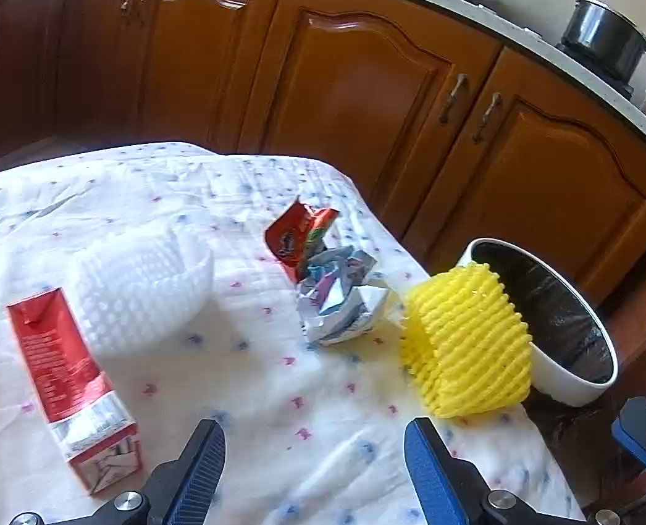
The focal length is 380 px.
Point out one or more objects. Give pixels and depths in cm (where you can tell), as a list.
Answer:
- crumpled paper wad [340,302]: 23.3 cm
- yellow foam fruit net [464,342]
- white foam net [142,289]
- red carton [68,382]: 13.0 cm
- red snack wrapper [300,234]: 27.9 cm

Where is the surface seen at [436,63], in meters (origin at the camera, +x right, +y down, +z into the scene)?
(0.212, -0.385, 0.646)

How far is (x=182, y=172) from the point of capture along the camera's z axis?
1.249 ft

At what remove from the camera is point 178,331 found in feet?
0.754

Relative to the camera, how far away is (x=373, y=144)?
0.787 m

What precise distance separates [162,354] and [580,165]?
2.445 ft

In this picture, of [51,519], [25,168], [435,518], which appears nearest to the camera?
[435,518]

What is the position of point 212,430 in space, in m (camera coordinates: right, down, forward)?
(-0.032, 0.048, 0.101)

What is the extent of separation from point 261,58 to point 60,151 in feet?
3.041

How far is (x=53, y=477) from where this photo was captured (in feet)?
0.444

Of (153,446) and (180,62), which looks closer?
(153,446)

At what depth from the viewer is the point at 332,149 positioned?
0.834m

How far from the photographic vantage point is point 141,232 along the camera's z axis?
0.219m

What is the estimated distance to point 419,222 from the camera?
2.704 feet

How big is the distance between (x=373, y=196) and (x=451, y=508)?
80.3cm

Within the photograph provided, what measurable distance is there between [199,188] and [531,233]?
64.7 centimetres

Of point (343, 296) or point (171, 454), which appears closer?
point (171, 454)

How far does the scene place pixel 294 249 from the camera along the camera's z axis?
0.904ft
